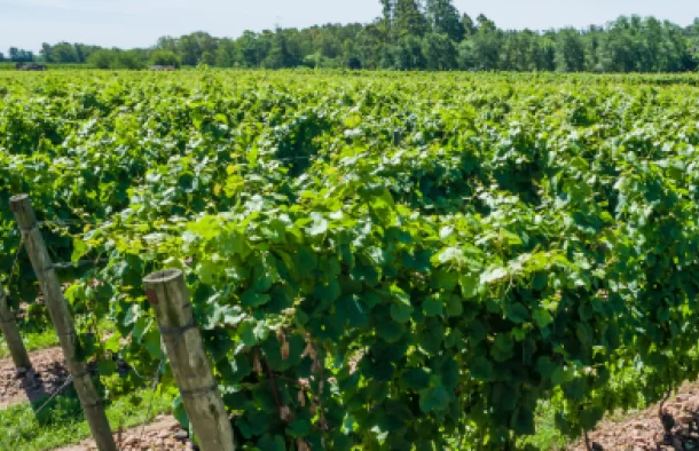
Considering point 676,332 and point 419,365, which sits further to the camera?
point 676,332

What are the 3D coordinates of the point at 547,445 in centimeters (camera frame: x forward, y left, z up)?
(419, -132, -147)

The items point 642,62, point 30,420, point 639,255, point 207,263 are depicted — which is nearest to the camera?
point 207,263

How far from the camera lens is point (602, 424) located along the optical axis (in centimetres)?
453

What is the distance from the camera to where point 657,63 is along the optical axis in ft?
247

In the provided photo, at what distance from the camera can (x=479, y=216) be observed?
332 centimetres

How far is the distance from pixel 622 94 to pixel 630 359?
8.89 m

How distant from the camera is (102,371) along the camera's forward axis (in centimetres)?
361

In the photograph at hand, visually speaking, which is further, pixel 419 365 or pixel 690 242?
pixel 690 242

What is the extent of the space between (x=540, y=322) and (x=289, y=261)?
1098 mm

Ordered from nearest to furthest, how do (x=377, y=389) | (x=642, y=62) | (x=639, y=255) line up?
(x=377, y=389) < (x=639, y=255) < (x=642, y=62)

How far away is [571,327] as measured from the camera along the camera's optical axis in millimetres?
3028

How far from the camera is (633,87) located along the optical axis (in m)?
14.9

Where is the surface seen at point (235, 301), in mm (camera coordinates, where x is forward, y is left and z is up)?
(2260, 406, -271)

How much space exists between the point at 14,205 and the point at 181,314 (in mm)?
2372

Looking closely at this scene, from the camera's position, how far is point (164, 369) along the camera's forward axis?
2.31m

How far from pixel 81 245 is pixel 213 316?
1231mm

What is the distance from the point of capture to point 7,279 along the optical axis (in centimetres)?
599

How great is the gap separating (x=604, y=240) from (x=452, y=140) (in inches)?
111

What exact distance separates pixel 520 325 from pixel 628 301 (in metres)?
1.43

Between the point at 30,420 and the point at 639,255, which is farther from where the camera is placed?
the point at 30,420

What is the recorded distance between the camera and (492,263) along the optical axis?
2.63 m

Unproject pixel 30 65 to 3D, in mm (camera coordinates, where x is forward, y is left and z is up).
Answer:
(58327, 29128, 14594)
